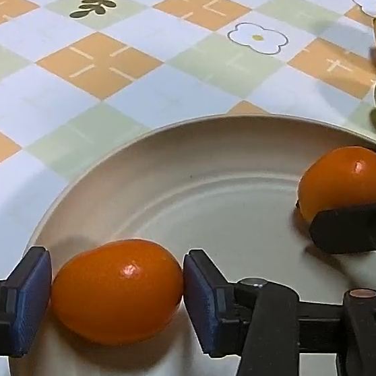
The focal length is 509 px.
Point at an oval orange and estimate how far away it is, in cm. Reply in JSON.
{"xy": [116, 290], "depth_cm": 14.4}
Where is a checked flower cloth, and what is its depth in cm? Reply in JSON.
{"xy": [2, 63], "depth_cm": 30.4}
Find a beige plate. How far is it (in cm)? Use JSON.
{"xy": [191, 157], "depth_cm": 22.1}
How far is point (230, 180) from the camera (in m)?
0.223
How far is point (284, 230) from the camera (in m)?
0.206
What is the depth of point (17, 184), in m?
0.231
